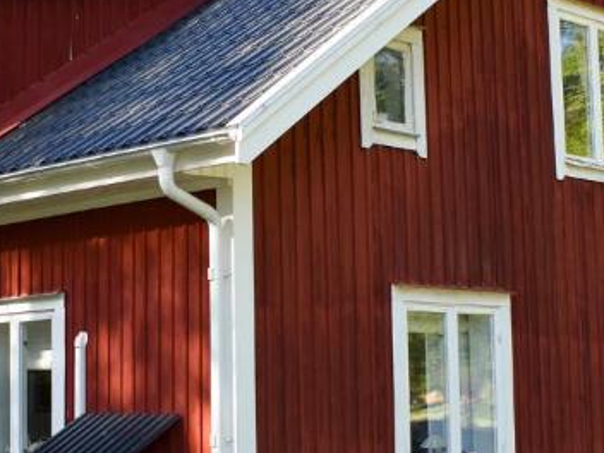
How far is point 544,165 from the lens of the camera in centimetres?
1039

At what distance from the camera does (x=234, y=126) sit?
7.20m

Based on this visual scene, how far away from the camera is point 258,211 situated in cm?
808

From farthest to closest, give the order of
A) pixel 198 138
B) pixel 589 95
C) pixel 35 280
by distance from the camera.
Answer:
pixel 589 95
pixel 35 280
pixel 198 138

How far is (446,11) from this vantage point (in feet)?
32.0

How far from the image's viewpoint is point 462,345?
9.49 metres

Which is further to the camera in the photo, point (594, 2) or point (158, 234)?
point (594, 2)

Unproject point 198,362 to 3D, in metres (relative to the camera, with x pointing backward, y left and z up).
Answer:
(-7.94, 0.63, -0.83)

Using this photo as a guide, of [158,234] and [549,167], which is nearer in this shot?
[158,234]

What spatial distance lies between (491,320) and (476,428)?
32.0 inches

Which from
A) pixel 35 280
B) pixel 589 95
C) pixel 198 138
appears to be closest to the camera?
pixel 198 138

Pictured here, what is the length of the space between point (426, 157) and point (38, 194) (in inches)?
108

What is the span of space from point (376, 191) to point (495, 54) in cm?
185

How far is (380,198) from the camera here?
894 cm

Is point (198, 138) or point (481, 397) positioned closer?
point (198, 138)

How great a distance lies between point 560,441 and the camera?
10091 mm

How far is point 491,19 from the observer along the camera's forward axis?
33.2 ft

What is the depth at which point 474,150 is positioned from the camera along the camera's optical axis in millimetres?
9740

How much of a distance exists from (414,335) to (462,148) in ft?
4.83

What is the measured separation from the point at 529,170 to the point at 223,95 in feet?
10.3

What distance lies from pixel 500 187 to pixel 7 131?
12.2 feet

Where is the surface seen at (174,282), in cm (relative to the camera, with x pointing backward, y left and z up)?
(-814, 80, -35)

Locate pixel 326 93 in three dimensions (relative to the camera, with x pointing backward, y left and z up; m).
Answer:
(-7.98, -0.14, 0.80)
